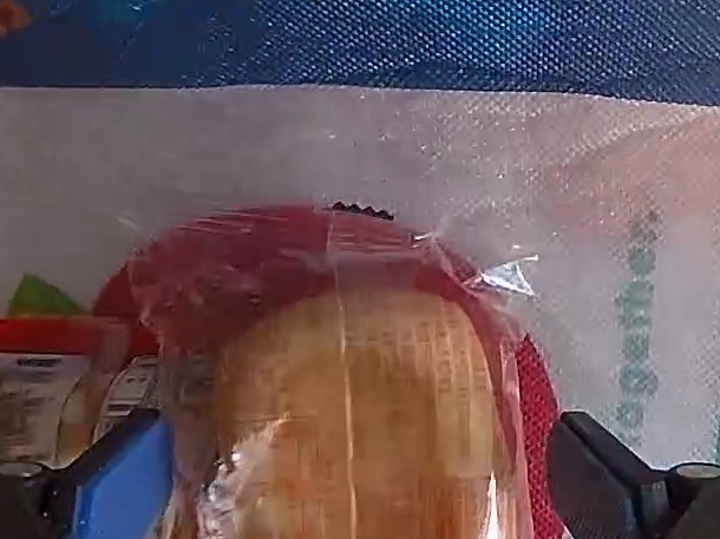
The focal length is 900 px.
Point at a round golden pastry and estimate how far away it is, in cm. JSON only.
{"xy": [360, 447], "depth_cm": 15.8}
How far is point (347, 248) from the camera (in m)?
0.187
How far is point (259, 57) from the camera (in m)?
0.194
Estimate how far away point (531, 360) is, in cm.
18.8
